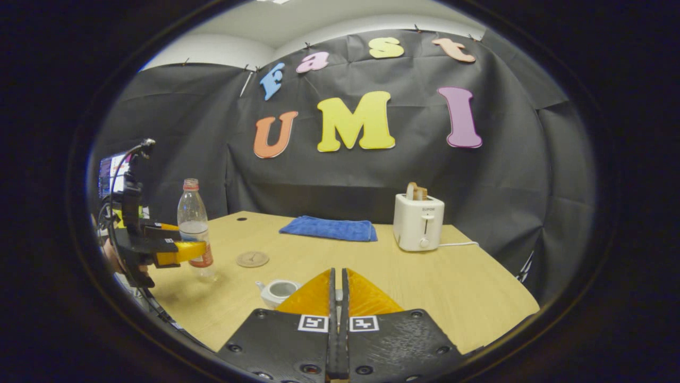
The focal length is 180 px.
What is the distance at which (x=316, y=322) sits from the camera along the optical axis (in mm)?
67

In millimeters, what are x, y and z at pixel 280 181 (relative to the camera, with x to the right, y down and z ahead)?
(-315, -173, 926)

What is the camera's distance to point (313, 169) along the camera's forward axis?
83.7 cm

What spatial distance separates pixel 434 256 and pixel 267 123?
46.61 inches

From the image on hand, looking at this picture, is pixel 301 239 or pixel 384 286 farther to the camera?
pixel 301 239

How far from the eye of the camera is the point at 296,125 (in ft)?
2.812

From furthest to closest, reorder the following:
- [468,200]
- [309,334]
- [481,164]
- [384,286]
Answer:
[468,200] > [481,164] > [384,286] > [309,334]

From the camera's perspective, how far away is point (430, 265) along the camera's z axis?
1.252 ft

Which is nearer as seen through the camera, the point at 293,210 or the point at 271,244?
the point at 271,244

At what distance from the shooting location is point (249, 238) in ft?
1.910

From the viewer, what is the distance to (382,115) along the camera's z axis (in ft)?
2.076

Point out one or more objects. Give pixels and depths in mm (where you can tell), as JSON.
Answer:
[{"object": "round coaster", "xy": [252, 259], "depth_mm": 415}, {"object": "blue cloth", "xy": [329, 229], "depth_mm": 660}, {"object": "toaster", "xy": [418, 222], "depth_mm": 443}, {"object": "water bottle", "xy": [194, 223]}, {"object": "teapot", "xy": [278, 291], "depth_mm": 232}, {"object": "wooden table", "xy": [468, 282], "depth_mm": 272}]

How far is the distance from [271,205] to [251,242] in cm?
49.4

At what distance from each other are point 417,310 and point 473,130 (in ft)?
2.405

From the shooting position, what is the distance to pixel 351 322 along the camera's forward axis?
66 millimetres

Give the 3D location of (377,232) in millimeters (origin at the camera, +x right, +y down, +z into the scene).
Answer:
(160, 105, 671)

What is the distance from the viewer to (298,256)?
0.467m

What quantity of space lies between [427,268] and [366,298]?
1.181 ft
